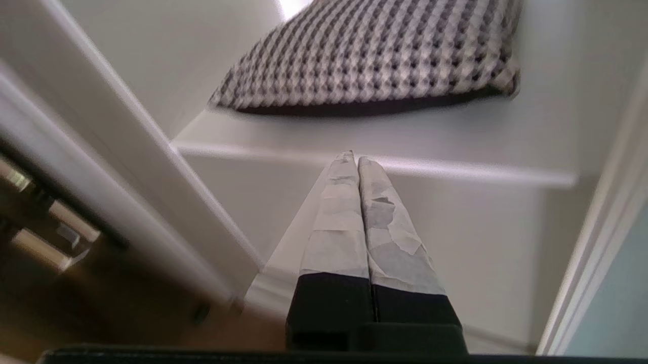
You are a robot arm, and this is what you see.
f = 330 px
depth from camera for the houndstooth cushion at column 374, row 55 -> around 37.5 cm
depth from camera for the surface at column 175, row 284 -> around 103.5 cm
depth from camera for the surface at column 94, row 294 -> around 118.3 cm
